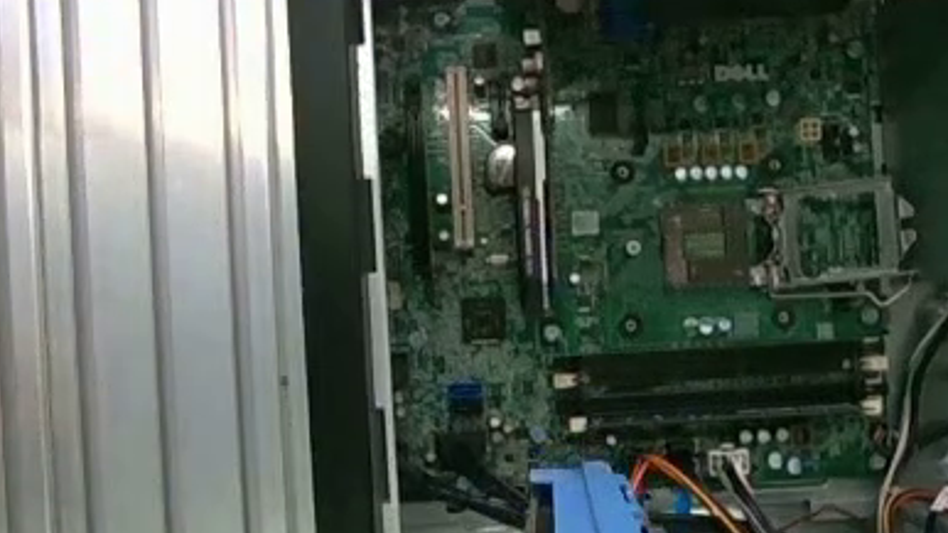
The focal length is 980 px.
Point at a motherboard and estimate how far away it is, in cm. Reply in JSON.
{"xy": [647, 232], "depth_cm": 47.7}
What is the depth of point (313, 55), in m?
0.32
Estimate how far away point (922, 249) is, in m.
0.44
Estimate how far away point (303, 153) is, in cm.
31.6
